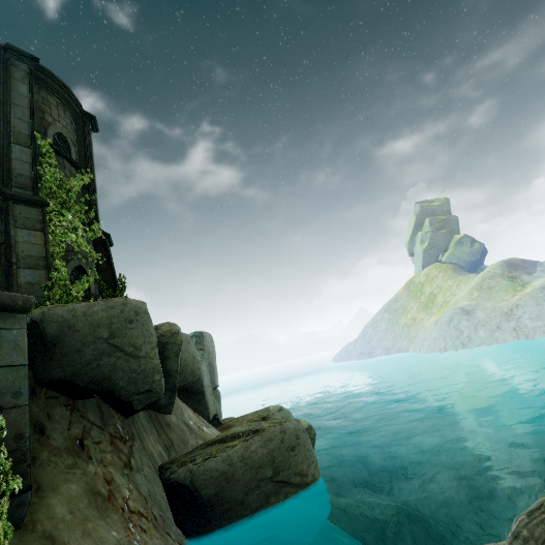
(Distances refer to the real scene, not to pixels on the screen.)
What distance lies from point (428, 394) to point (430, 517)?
49.2 feet

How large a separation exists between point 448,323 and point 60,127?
121ft

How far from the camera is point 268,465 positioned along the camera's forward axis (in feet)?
25.1

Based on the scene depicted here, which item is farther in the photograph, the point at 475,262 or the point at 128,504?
the point at 475,262

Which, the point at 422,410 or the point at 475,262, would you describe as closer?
the point at 422,410

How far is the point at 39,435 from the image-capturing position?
634 cm

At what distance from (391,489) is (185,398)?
18.7m

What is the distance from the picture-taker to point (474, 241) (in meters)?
56.7

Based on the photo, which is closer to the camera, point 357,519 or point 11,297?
point 11,297

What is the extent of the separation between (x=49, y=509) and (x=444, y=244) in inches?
2568

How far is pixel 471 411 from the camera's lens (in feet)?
85.7

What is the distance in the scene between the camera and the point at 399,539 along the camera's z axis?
54.4 ft

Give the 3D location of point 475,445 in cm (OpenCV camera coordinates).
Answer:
(1318, 1126, 2230)

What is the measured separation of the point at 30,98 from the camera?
10567 mm

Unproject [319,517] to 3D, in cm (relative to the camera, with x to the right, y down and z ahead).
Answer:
(111, 591, 815)

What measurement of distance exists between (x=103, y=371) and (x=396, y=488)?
24.6m

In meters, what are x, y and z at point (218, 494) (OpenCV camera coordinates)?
(-1.14, 4.65, 6.98)

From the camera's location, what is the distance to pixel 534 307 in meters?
29.8

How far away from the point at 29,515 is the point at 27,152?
9636 mm

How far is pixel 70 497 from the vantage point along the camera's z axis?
567 cm

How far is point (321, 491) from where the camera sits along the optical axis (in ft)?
27.1

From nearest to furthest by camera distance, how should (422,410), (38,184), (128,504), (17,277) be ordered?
(128,504), (17,277), (38,184), (422,410)

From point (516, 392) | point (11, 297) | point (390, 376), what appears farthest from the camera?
point (390, 376)
